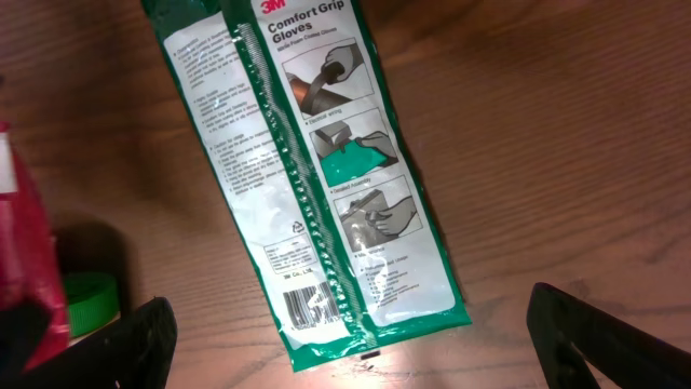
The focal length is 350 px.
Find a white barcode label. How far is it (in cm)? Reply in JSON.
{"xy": [310, 303], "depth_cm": 25.3}
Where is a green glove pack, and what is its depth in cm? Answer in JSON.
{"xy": [272, 58], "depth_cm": 22.4}
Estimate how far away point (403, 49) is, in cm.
23.3
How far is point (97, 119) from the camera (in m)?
0.260
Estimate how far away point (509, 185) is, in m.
0.242
